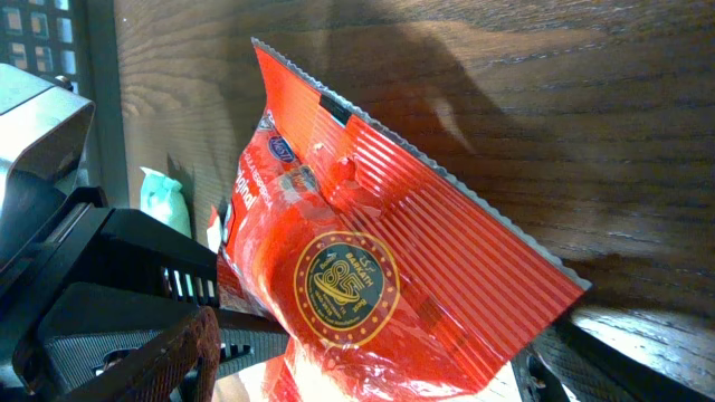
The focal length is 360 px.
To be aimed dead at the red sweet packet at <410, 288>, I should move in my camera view up.
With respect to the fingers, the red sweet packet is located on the right.
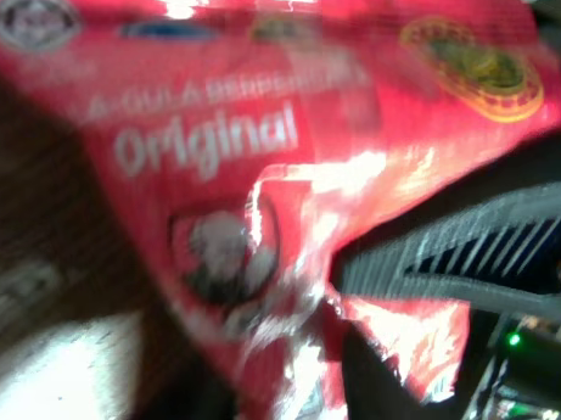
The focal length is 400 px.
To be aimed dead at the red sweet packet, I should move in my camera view up.
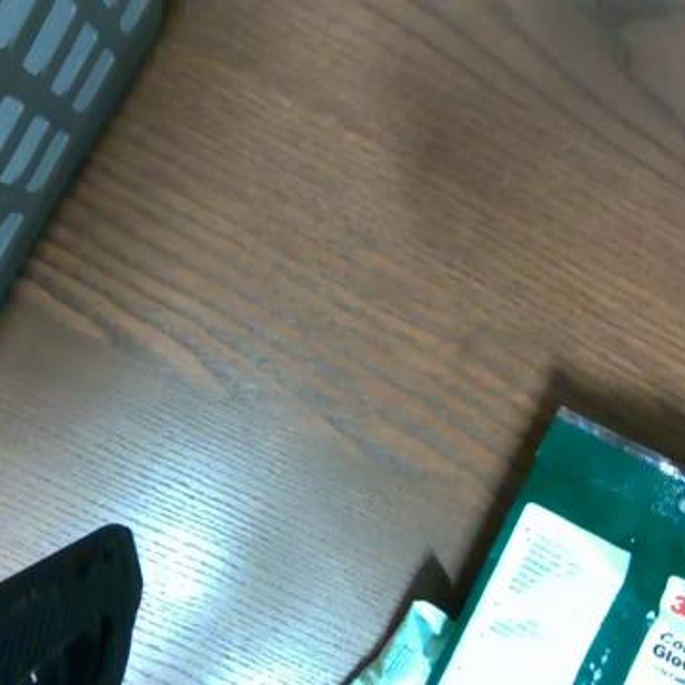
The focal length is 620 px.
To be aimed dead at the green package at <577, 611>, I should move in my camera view down.
